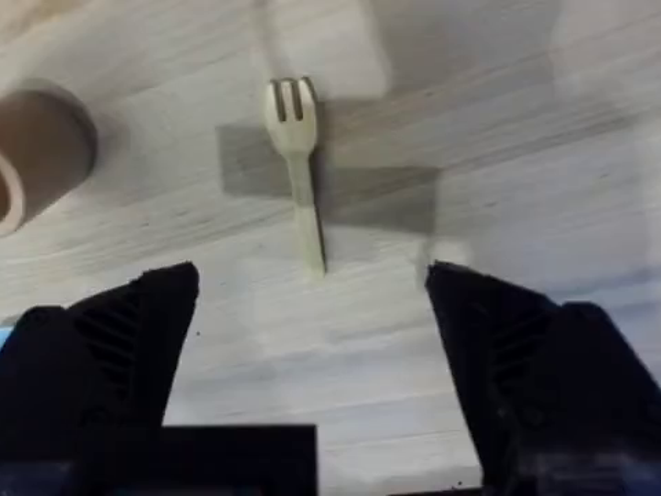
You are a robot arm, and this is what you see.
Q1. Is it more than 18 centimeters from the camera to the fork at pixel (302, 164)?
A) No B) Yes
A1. B

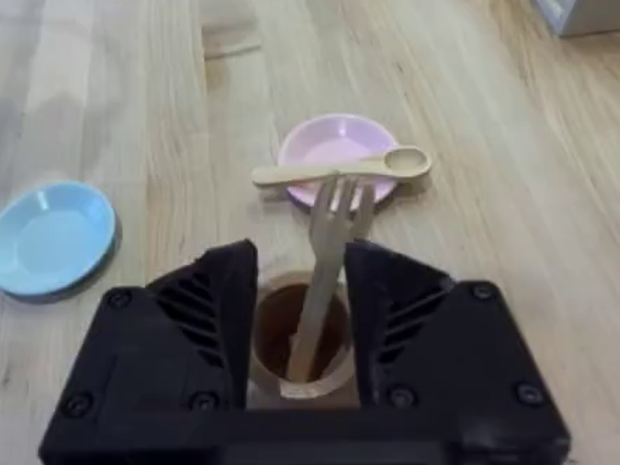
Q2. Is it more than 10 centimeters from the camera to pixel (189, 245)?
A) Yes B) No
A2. A

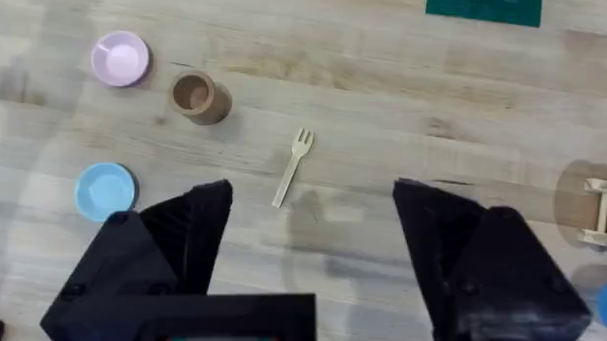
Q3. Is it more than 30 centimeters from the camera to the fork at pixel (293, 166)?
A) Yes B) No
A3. A

